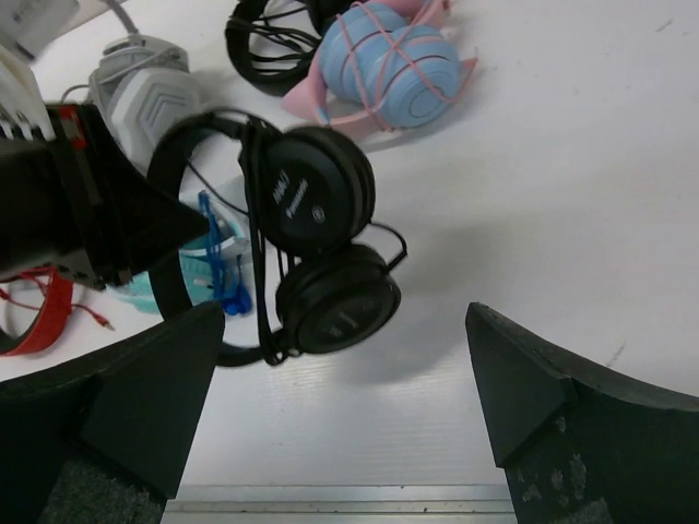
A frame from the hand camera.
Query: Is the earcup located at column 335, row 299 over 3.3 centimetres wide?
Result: yes
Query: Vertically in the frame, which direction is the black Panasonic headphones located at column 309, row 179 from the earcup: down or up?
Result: up
